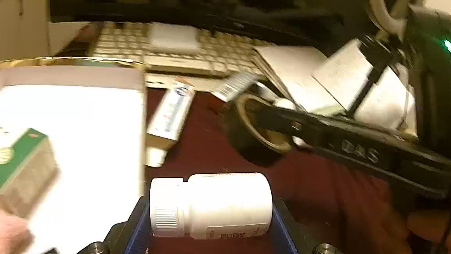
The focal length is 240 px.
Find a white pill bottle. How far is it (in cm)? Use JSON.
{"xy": [209, 206], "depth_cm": 10.5}
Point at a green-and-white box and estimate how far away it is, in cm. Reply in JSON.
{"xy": [5, 159], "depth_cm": 14.1}
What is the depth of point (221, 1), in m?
0.375
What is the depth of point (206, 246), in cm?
18.9
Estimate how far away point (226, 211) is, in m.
0.105
